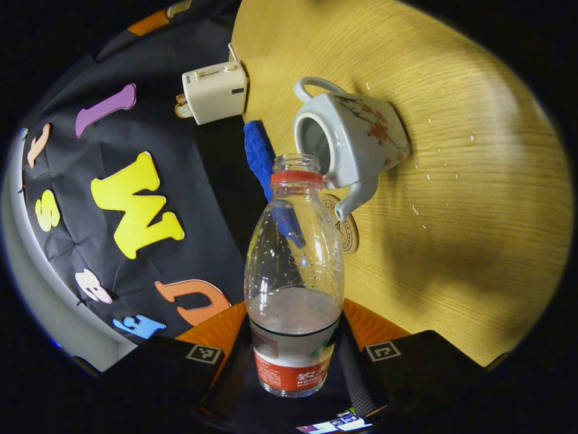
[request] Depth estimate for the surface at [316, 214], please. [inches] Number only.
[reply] 3.5
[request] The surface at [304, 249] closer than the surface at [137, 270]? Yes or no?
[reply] yes
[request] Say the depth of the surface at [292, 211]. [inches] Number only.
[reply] 3.5
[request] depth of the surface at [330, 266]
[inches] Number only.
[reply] 3.4
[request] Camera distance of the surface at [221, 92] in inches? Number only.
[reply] 12.2
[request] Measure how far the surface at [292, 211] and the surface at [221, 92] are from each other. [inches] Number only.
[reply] 15.9
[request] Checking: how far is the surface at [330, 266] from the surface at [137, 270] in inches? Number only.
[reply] 30.5
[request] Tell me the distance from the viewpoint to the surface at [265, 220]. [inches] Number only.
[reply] 3.6
